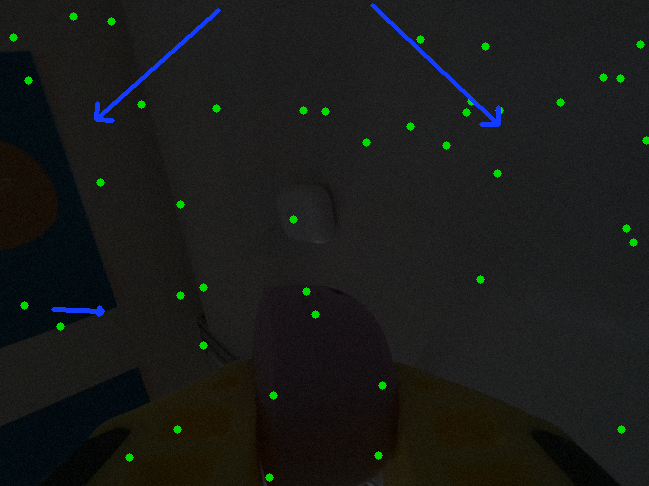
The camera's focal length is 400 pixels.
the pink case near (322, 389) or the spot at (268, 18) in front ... pink case near (322, 389)
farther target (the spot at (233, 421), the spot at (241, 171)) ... spot at (241, 171)
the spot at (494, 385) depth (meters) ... 0.218
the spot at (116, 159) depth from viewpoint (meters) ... 0.656
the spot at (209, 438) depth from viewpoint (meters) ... 0.060
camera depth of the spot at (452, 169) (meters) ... 0.200
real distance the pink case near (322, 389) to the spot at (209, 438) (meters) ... 0.021
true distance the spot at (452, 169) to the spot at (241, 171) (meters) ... 0.257
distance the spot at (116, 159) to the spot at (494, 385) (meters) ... 0.656
